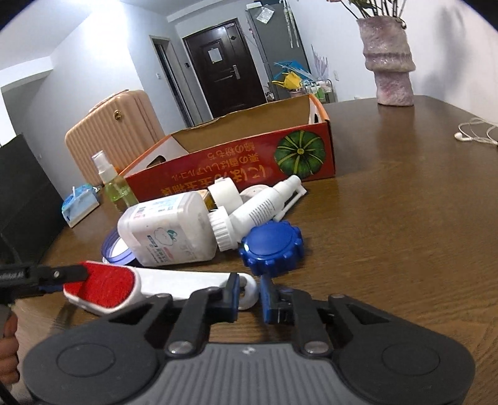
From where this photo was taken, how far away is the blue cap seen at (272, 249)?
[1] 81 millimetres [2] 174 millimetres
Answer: 2
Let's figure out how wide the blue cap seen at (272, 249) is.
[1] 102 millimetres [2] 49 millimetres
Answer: 2
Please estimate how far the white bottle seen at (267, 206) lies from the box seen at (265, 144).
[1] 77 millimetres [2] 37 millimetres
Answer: 1
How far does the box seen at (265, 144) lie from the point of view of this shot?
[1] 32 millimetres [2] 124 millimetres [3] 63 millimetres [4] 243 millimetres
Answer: 4
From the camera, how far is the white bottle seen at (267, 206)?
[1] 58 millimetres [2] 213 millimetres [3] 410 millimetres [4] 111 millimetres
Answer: 2
